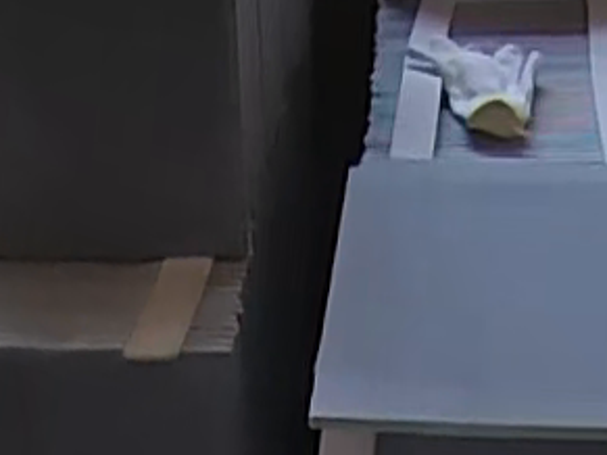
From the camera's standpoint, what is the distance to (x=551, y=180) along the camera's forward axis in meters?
1.01

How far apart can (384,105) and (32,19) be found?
1.192 feet

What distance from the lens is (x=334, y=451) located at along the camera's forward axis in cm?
86.3

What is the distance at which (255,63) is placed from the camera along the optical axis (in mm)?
1041

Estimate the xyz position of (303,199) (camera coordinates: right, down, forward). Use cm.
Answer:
(-0.1, -2.3, 108.4)

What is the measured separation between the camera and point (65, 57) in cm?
98.7

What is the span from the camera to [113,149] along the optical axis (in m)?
1.02

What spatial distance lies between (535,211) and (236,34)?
273mm

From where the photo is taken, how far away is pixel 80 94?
100.6cm

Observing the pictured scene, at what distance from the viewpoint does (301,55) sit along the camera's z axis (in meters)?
1.13

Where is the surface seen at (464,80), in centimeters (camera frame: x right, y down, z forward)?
(14.9, -13.6, 119.5)

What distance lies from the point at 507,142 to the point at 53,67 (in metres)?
0.40

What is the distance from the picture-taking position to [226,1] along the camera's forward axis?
38.61 inches

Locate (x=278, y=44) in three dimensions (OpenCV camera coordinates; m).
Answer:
(-0.022, -0.153, 1.074)

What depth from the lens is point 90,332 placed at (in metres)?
0.90
